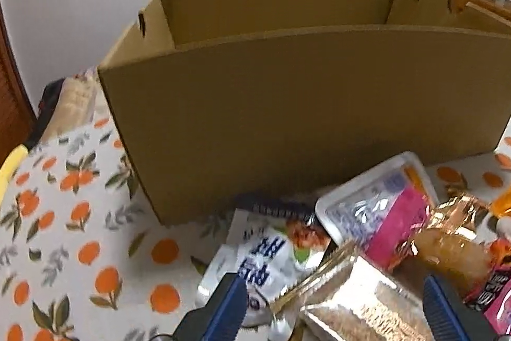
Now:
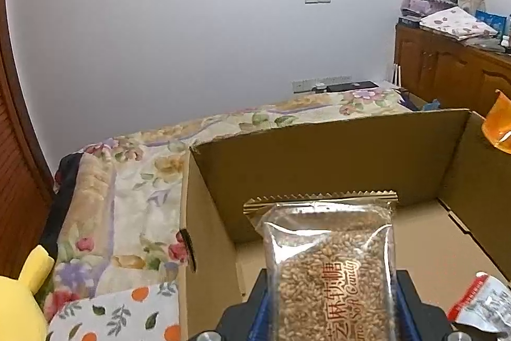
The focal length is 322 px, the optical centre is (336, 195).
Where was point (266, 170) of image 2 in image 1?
[217, 11]
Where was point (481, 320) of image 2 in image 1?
hidden
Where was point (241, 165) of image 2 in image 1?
[197, 6]
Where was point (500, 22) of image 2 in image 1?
out of view
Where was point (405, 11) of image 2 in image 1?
out of view
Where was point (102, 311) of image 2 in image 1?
[66, 140]
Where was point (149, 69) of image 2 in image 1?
[132, 8]
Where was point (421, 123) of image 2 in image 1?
out of view
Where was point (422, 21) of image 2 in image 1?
out of view
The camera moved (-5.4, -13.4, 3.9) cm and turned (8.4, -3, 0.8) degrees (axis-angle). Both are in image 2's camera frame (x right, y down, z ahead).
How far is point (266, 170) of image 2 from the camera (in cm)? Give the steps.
Same point in image 1: (217, 11)
Lens distortion: too large to triangulate
Depth ≈ 29.5 cm
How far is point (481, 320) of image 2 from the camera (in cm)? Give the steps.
Same point in image 1: hidden, so can't triangulate
Depth ≈ 24.6 cm
